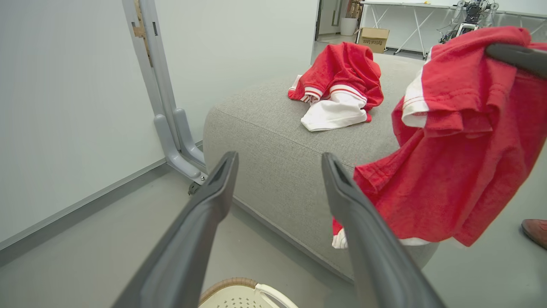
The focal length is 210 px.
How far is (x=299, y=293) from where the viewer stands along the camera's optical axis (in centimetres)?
46.6

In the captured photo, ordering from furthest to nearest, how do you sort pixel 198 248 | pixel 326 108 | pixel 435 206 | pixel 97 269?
pixel 97 269
pixel 326 108
pixel 435 206
pixel 198 248

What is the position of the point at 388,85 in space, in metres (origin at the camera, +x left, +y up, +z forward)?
(-0.313, 0.167, 0.568)

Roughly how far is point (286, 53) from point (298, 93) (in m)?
0.734

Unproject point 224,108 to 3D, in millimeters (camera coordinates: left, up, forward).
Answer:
(116, 92, 500)

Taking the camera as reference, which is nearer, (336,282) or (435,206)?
(435,206)

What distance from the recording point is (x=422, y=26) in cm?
316.9

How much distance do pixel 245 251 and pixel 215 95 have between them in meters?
0.570

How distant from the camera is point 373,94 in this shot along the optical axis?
404 millimetres

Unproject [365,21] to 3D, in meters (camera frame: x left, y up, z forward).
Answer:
(-1.611, 2.206, 3.622)

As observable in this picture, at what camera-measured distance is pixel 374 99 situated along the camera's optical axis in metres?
0.402

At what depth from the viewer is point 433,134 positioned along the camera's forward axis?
0.567 feet

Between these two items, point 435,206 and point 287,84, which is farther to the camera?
point 287,84

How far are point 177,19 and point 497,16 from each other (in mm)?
3800

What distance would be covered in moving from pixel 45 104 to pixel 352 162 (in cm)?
65.6

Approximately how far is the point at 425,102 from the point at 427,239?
15.8 centimetres

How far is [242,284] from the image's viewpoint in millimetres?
340

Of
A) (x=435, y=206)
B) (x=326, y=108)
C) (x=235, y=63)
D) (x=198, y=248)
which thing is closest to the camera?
(x=198, y=248)

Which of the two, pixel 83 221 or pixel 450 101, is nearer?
pixel 450 101

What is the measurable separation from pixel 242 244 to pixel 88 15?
0.664m

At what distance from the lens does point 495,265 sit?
500mm

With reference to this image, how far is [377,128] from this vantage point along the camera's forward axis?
38.0 cm

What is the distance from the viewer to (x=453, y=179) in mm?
197
